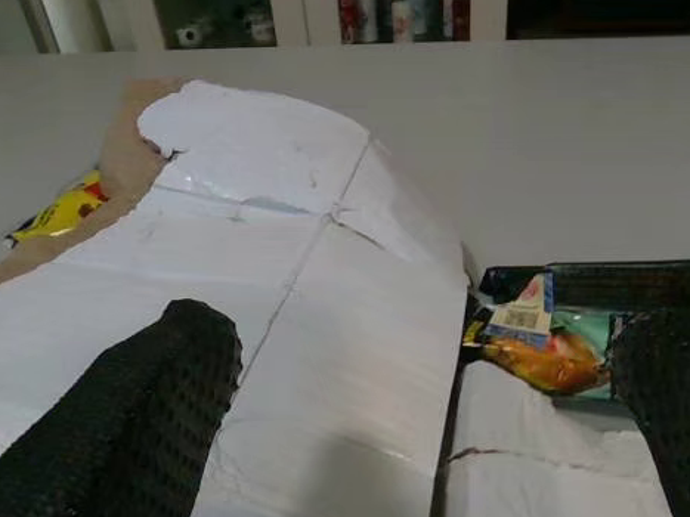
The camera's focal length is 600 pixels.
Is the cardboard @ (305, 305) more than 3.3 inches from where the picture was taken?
yes
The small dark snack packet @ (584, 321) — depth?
7.6 inches
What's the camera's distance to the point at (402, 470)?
5.3 inches
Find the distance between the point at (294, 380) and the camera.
5.7 inches
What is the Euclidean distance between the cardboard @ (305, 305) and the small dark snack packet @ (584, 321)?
3.8 inches
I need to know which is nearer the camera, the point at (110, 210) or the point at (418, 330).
the point at (418, 330)
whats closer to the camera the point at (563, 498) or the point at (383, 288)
the point at (563, 498)
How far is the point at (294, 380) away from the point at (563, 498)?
2.8 inches
